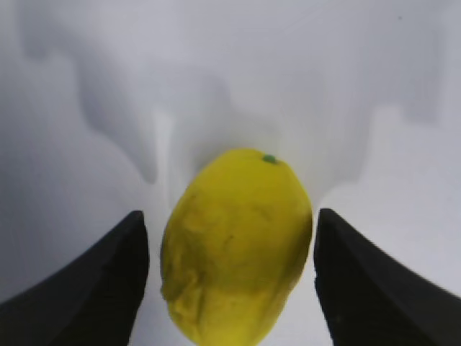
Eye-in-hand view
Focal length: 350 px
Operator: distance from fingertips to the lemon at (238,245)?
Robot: The lemon at (238,245) is 2.6cm away.
